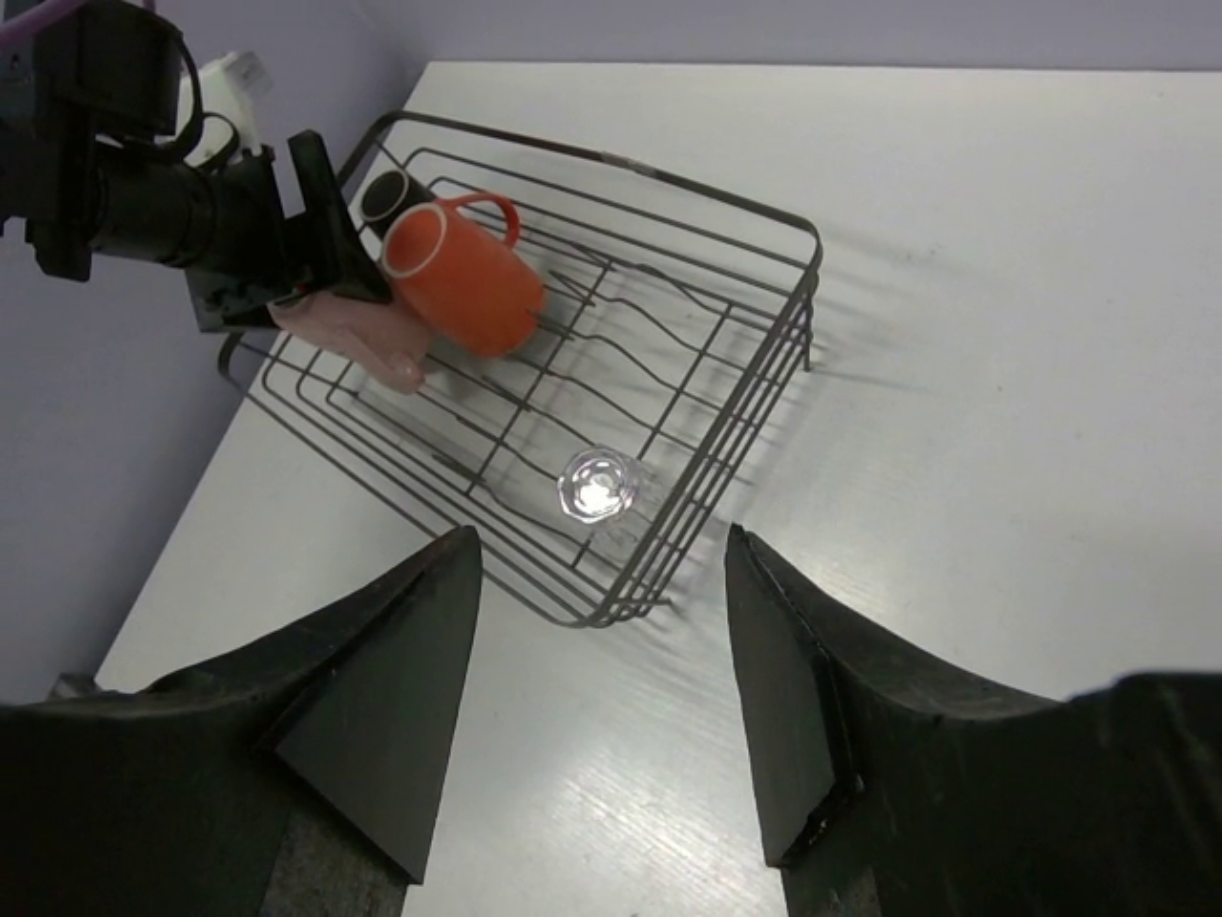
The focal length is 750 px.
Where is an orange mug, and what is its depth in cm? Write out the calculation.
Location: (464, 277)
Opposite edges: (436, 201), (490, 356)
Span in pixels = √((490 - 436)² + (356 - 201)²) = 164 px
True span ≈ 11.6 cm
Depth = focal length · true span / span in pixels = 750 · 11.6 / 164 = 53.0 cm
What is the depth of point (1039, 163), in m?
0.471
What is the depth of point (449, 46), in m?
0.760
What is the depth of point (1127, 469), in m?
0.393
